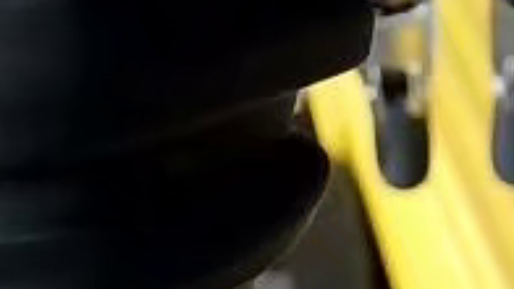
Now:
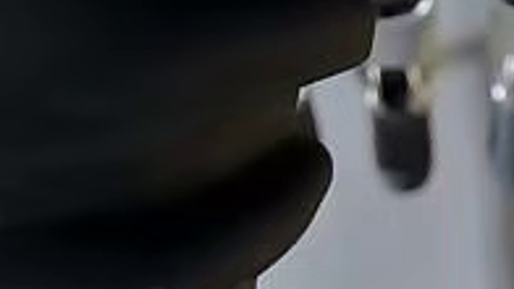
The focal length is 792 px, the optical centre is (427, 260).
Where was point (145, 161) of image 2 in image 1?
on the gripper
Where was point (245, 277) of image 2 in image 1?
on the gripper
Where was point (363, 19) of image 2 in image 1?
on the gripper
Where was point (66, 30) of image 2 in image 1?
on the gripper
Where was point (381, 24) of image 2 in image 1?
on the gripper
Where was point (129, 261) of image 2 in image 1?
on the gripper
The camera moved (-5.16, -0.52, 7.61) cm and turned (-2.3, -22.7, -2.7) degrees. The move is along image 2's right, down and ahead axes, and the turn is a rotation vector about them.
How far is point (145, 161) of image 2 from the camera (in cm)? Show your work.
Match in image 1: it moves with the camera, so can't triangulate
Depth by eye ≈ 5.6 cm
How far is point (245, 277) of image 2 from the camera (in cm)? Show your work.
Match in image 1: it moves with the camera, so can't triangulate
Depth by eye ≈ 6.5 cm
